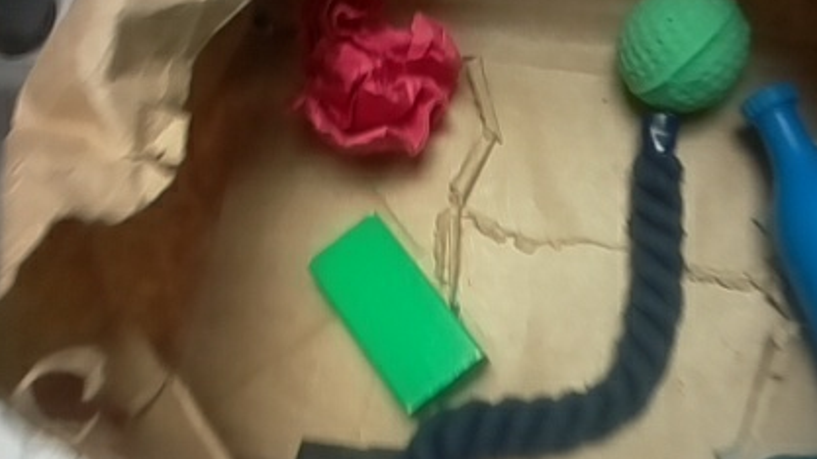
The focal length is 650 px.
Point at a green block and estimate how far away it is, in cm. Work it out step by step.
Position in the image: (396, 312)
Opposite edges: (341, 236), (449, 390)
Size in pixels = √((449 - 341)² + (390 - 236)²) = 188 px
True size ≈ 6.0 cm
Distance from the camera = focal length × true size / size in pixels = 650 × 6.0 / 188 = 20.7 cm
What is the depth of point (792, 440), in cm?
19.5
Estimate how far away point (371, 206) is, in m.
0.225
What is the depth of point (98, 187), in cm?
12.7
